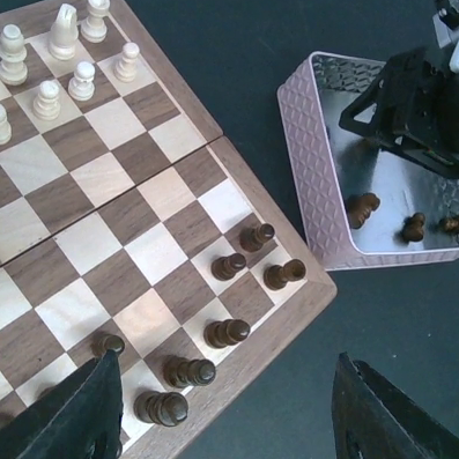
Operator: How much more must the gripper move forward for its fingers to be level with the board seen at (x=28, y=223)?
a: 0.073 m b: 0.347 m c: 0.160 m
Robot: c
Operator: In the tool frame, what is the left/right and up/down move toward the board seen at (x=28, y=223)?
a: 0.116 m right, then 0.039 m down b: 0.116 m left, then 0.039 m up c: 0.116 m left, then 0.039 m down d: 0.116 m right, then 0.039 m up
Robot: c
